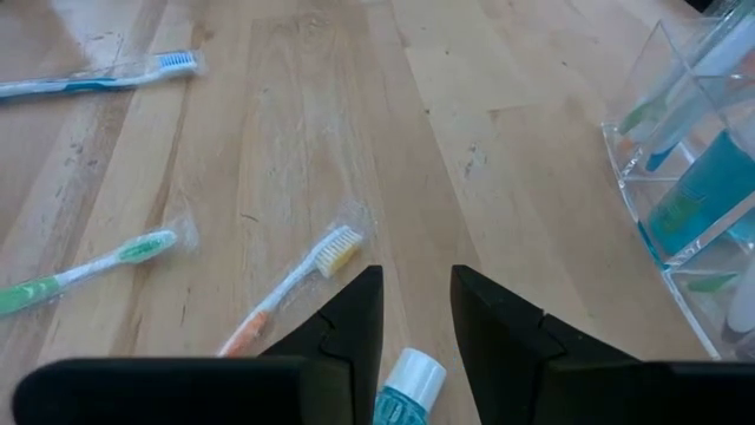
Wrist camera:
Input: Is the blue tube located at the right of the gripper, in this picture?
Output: yes
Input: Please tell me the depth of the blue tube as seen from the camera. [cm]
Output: Looks like 18.0 centimetres.
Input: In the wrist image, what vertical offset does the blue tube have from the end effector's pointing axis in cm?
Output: A correction of 0.4 centimetres up.
